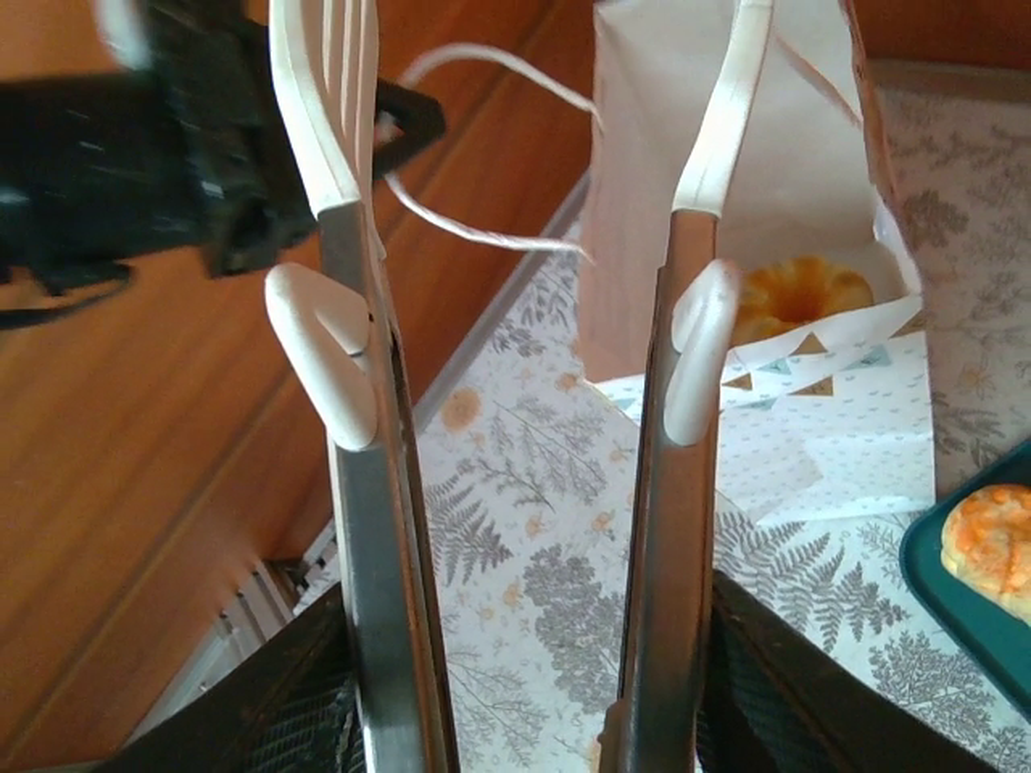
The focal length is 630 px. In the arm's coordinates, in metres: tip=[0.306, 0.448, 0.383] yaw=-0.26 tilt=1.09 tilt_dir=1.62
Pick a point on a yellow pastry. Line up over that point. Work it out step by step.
Yellow pastry: at (986, 535)
Where the gripper would land: (530, 602)
Error right in the picture ~ 0.093 m
Error up in the picture ~ 0.077 m
Picture right, in the arm's axes = (cos(yaw), sin(yaw)) = (cos(-0.26), sin(-0.26)) = (0.966, -0.257)
Picture up, in the arm's axes = (-sin(yaw), cos(yaw)) = (0.257, 0.966)
Move = error right * picture right + error up * picture up = 0.093 * (0.966, -0.257) + 0.077 * (0.257, 0.966) = (0.110, 0.050) m
New position = tip + move = (0.306, 0.448) + (0.110, 0.050) = (0.416, 0.498) m
Length of the move = sqrt(0.110**2 + 0.050**2) = 0.121 m
Already lined up (within 0.02 m)? 0.121 >= 0.02, so no
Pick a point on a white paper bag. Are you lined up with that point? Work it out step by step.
White paper bag: at (825, 403)
Where the gripper would land: (530, 602)
Error right in the picture ~ 0.042 m
Error up in the picture ~ 0.094 m
Picture right, in the arm's axes = (cos(yaw), sin(yaw)) = (cos(-0.26), sin(-0.26)) = (0.966, -0.257)
Picture up, in the arm's axes = (-sin(yaw), cos(yaw)) = (0.257, 0.966)
Move = error right * picture right + error up * picture up = 0.042 * (0.966, -0.257) + 0.094 * (0.257, 0.966) = (0.065, 0.080) m
New position = tip + move = (0.306, 0.448) + (0.065, 0.080) = (0.371, 0.528) m
Length of the move = sqrt(0.065**2 + 0.080**2) = 0.103 m
Lined up (within 0.02 m)? 0.103 >= 0.02, so no
